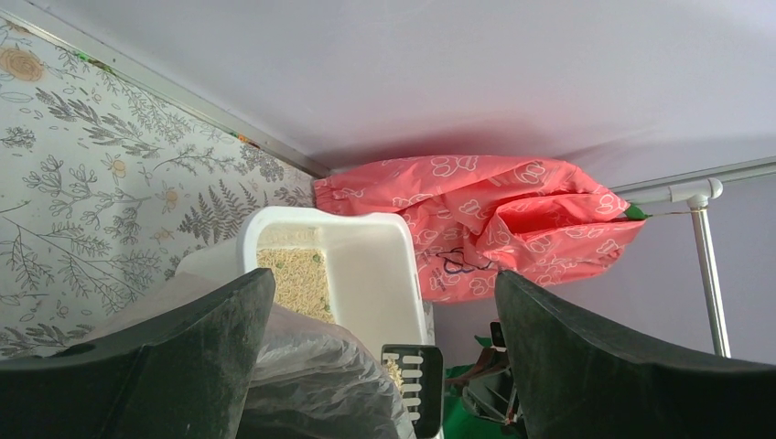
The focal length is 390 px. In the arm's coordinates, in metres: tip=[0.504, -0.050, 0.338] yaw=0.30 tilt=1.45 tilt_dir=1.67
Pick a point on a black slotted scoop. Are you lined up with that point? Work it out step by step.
Black slotted scoop: pixel (415, 357)
Going straight down, the gripper lands at: (14, 342)
Error right in the picture ≈ 0.306 m
Error up in the picture ≈ 0.016 m (measured parallel to the ground, though from here the point appears below the landing spot)
Picture right, in the arm's axes = (cos(yaw), sin(yaw)) = (cos(0.30), sin(0.30)) = (0.955, 0.296)
Picture up, in the arm's axes = (-sin(yaw), cos(yaw)) = (-0.296, 0.955)
Move = error right × picture right + error up × picture up = 0.306 × (0.955, 0.296) + 0.016 × (-0.296, 0.955) = (0.287, 0.106) m
New position = tip + move = (0.504, -0.050) + (0.287, 0.106) = (0.791, 0.056) m
Distance to move = √(0.287² + 0.106²) = 0.306 m
Lined up (within 0.02 m)? 0.306 ≥ 0.02, so no
